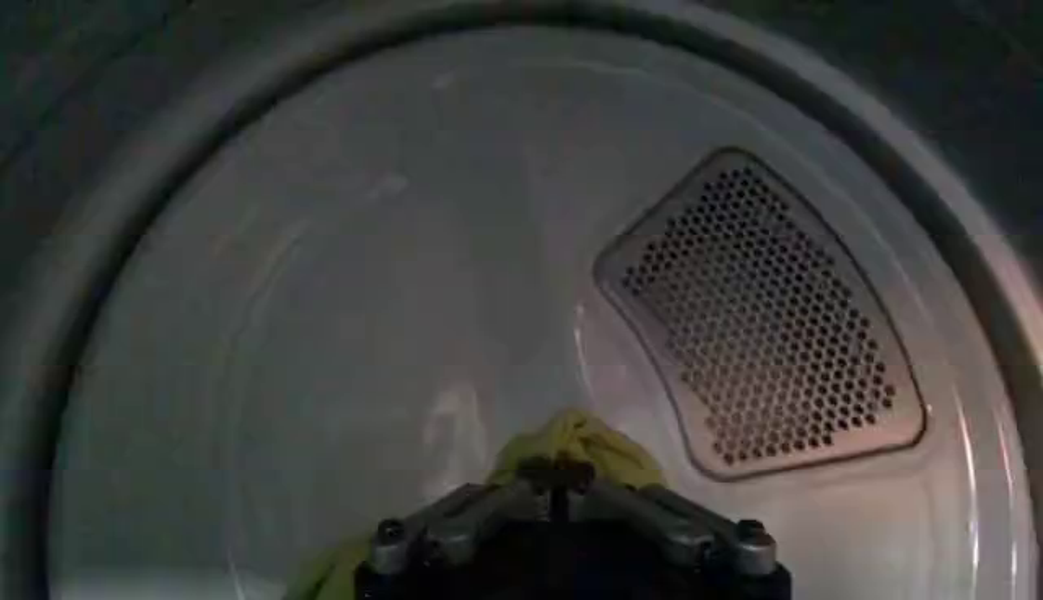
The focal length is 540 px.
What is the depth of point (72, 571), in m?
0.326
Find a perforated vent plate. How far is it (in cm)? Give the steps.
Pixel: (758, 320)
Opposite edges: (681, 183), (830, 460)
Apparent size = sqrt((830 - 681)**2 + (460 - 183)**2) = 315 px
Physical size ~ 22.0 cm
Depth = focal length * physical size / apparent size = 540 * 22.0 / 315 = 37.7 cm
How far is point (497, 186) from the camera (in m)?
0.403
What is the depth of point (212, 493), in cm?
34.9
